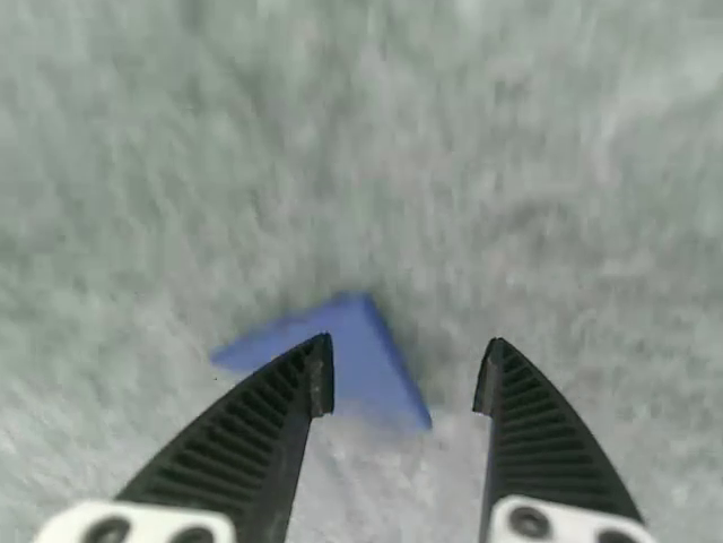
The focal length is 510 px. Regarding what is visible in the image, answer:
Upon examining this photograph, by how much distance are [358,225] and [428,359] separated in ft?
0.150

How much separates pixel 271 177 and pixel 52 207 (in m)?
0.061

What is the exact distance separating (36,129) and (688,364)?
7.29 inches

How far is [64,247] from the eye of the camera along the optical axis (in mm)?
142

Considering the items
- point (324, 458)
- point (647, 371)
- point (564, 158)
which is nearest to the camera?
point (564, 158)

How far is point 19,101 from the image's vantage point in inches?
4.96

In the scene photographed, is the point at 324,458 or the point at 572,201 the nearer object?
the point at 572,201

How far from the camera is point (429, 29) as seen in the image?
113mm

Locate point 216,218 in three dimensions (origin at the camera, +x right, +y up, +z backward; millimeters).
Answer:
(-41, 14, -135)

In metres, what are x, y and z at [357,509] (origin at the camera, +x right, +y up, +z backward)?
(-0.005, -0.083, -0.178)

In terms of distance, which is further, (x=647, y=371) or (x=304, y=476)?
(x=304, y=476)

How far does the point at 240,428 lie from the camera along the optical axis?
0.095 m

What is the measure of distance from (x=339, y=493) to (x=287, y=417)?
0.089 m

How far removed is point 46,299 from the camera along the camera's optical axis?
0.491ft

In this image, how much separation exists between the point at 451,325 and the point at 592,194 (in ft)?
0.164

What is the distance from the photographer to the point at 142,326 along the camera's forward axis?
0.151 m

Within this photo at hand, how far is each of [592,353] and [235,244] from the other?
0.104 meters

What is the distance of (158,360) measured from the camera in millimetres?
156

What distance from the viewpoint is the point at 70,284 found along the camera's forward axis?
0.482 feet

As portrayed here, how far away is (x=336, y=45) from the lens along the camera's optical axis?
4.55 inches

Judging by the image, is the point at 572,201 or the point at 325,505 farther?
the point at 325,505

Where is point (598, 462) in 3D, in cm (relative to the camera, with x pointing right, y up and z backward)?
(3.9, -3.3, -8.8)

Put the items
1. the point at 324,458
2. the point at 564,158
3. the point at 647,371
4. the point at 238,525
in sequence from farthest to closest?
1. the point at 324,458
2. the point at 647,371
3. the point at 564,158
4. the point at 238,525
